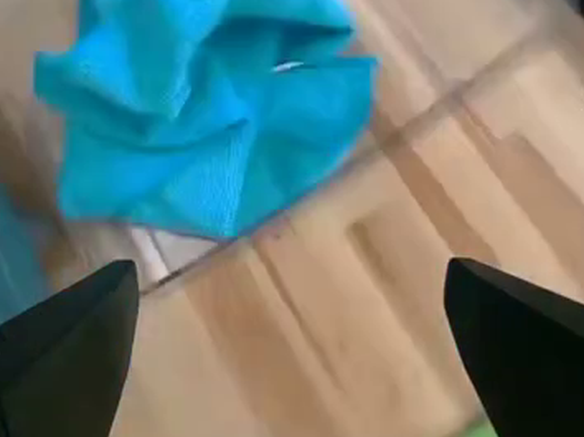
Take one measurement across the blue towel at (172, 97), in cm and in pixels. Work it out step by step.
Actual span ≈ 16.9 cm
Endpoints: (67, 120), (359, 57)
Apparent span = √((359 − 67)² + (120 − 57)²) = 299 px
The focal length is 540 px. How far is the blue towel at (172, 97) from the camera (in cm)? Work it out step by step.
Depth = focal length × actual span ÷ apparent span = 540 × 16.9 ÷ 299 = 30.5 cm
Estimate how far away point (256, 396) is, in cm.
28.4
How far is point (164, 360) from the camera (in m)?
0.292
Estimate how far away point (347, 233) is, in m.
0.298
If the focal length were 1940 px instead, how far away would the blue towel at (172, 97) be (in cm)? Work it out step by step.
Depth = focal length × actual span ÷ apparent span = 1940 × 16.9 ÷ 299 = 109.7 cm
